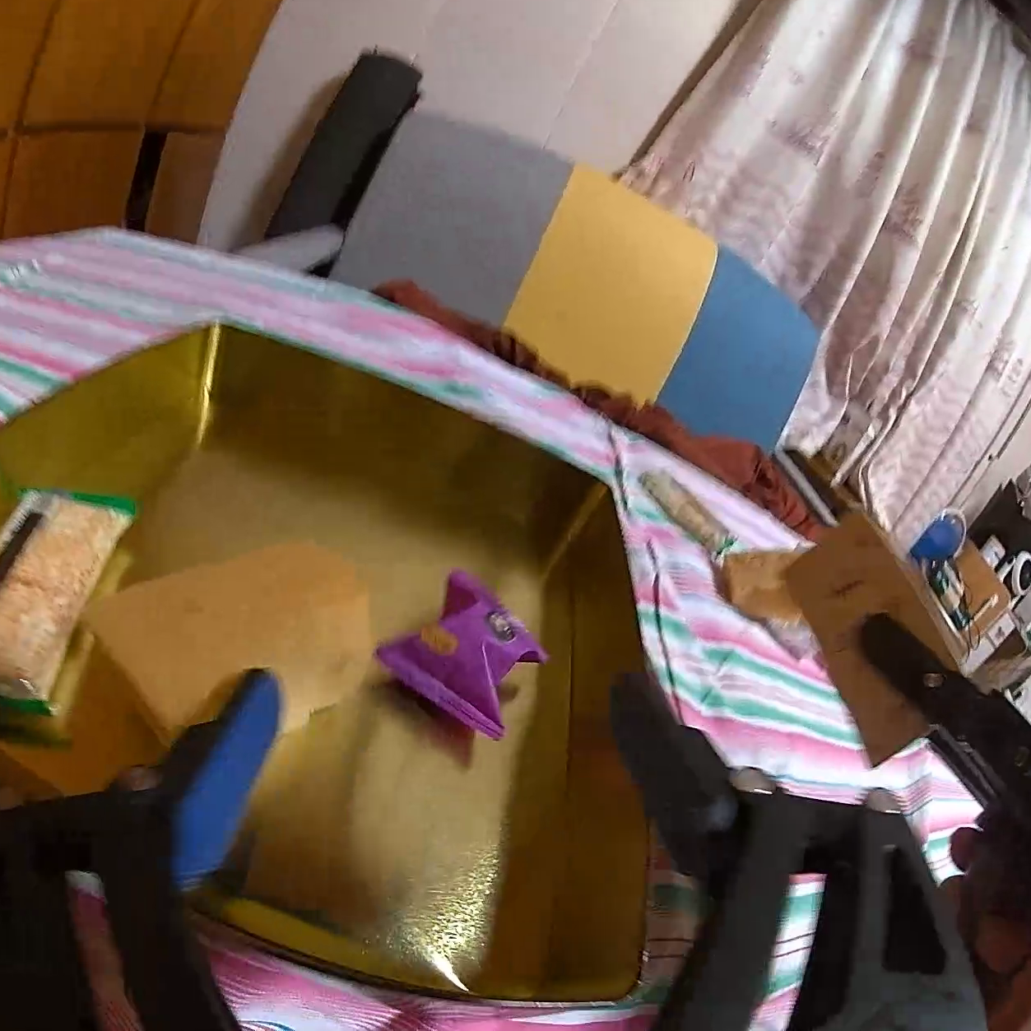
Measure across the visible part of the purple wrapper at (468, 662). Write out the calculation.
Real size ≈ 4.7 cm
Opposite edges: (429, 702), (514, 617)
Size in pixels = sqrt((514 - 429)^2 + (702 - 617)^2) = 120 px
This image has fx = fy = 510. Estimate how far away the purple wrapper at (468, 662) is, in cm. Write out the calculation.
Distance from the camera = focal length * real size / size in pixels = 510 * 4.7 / 120 = 20.0 cm
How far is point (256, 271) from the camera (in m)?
0.505
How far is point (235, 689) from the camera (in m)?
0.102
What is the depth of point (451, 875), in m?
0.143
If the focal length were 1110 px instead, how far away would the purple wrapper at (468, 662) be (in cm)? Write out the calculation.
Distance from the camera = focal length * real size / size in pixels = 1110 * 4.7 / 120 = 43.5 cm
